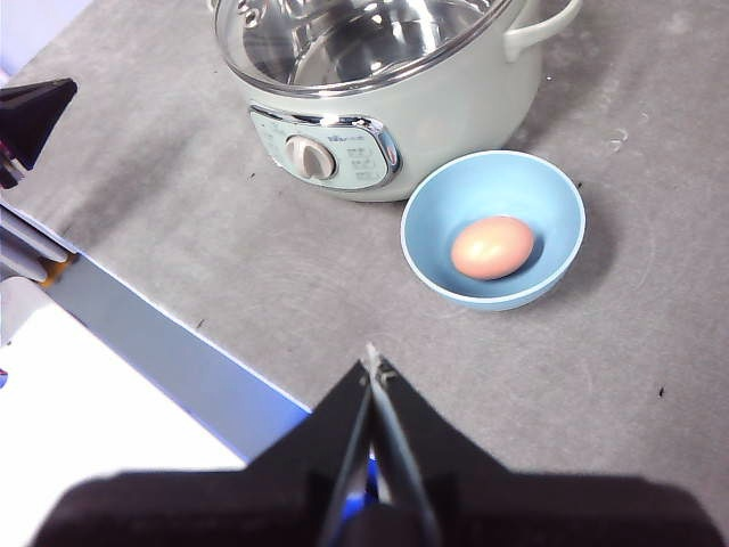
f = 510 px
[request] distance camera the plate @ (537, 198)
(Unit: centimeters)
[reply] 37.4
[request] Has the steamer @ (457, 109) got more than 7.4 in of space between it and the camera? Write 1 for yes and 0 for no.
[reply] 1
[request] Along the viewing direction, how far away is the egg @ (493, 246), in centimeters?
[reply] 35.4
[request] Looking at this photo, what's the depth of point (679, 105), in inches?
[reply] 16.1
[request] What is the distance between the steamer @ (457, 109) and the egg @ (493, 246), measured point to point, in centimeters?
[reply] 9.6
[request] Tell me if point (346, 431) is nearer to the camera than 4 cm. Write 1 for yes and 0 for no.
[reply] 0
